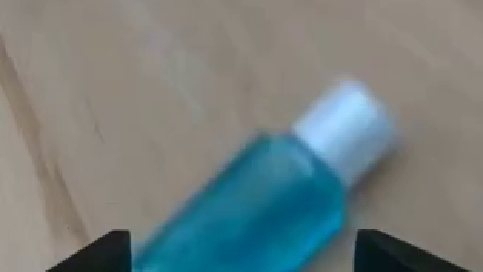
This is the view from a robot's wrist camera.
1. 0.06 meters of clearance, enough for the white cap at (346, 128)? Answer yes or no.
Yes.
